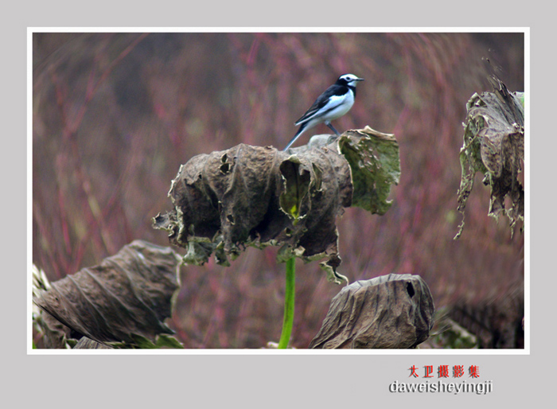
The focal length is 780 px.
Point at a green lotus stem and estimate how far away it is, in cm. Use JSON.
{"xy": [288, 304], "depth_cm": 124.3}
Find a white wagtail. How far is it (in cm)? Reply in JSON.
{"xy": [329, 105], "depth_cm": 126.6}
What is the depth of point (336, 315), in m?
1.261
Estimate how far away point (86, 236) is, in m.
1.295
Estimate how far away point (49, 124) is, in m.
1.303
